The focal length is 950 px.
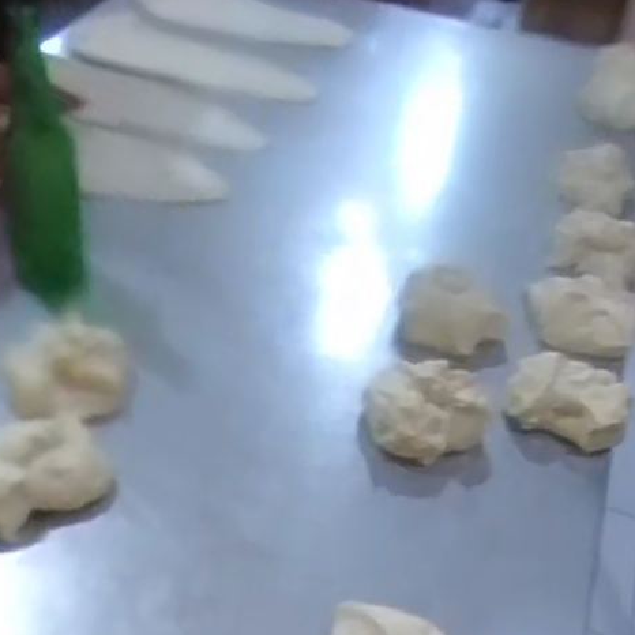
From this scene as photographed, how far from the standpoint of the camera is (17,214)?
99.2cm

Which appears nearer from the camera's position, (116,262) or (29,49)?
(29,49)

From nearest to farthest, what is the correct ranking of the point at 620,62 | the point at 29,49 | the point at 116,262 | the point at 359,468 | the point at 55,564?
the point at 55,564 < the point at 359,468 < the point at 29,49 < the point at 116,262 < the point at 620,62

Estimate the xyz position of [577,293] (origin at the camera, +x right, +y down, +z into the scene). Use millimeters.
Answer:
(270, -25, 980)

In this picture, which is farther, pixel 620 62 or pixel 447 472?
pixel 620 62

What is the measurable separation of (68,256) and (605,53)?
2.613 feet

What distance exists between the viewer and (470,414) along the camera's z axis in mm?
850

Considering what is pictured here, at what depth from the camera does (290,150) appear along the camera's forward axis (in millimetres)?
1514

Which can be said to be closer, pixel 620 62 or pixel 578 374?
pixel 578 374

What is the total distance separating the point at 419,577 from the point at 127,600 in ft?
0.743

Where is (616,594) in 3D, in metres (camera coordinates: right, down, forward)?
(0.615, 0.570, 1.926)

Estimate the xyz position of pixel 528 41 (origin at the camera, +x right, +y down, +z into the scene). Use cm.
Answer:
(28.1, -36.7, 126.3)

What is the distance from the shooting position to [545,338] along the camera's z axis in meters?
0.983

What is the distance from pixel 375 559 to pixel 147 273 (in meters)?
0.425

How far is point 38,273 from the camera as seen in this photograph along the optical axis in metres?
1.033

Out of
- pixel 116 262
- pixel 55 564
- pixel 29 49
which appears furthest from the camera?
pixel 116 262

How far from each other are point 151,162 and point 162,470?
0.687m

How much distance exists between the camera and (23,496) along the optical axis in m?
0.766

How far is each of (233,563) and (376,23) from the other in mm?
981

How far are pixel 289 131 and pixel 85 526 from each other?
2.923 feet

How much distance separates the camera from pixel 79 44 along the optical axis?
66.15 inches

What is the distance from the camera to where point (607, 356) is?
0.983m

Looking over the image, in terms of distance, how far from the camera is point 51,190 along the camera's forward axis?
98.3 cm
